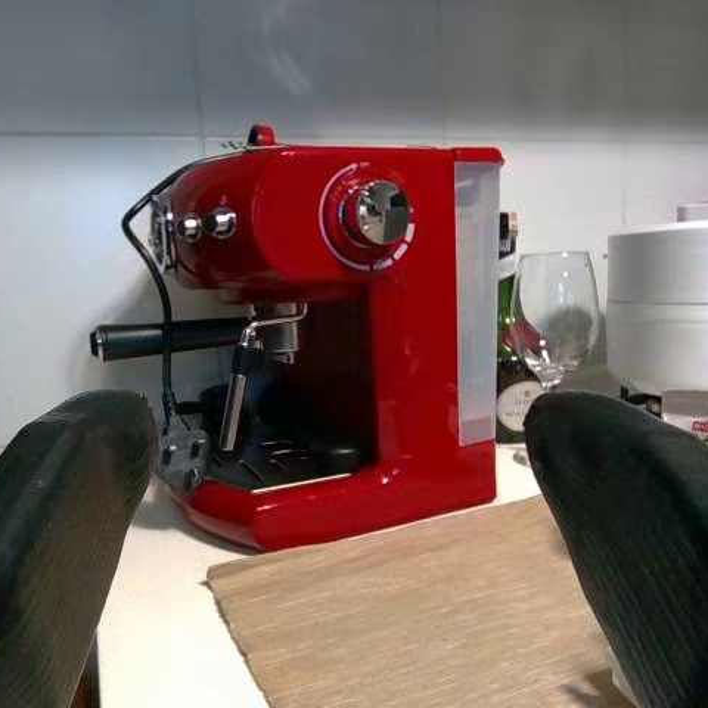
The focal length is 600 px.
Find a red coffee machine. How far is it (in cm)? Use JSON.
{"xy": [350, 424], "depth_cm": 47.2}
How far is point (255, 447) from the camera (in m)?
0.517
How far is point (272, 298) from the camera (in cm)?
43.5
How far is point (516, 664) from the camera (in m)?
0.281
